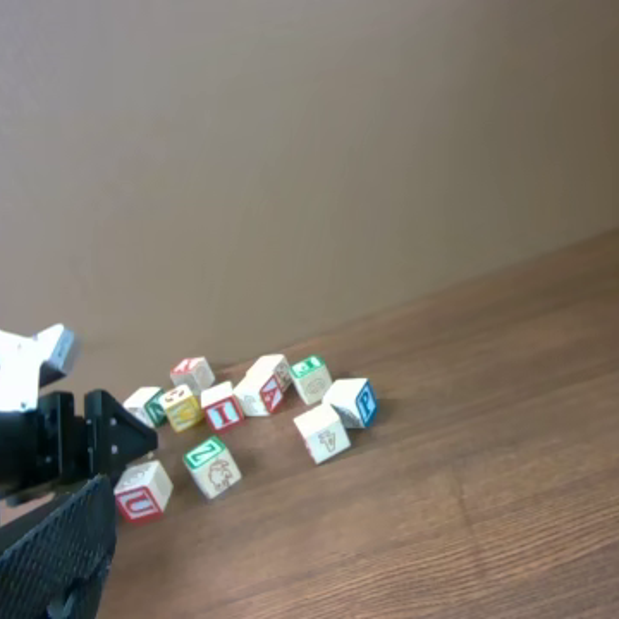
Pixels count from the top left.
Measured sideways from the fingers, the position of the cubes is 12 cm to the left.
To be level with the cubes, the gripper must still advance 36 cm.
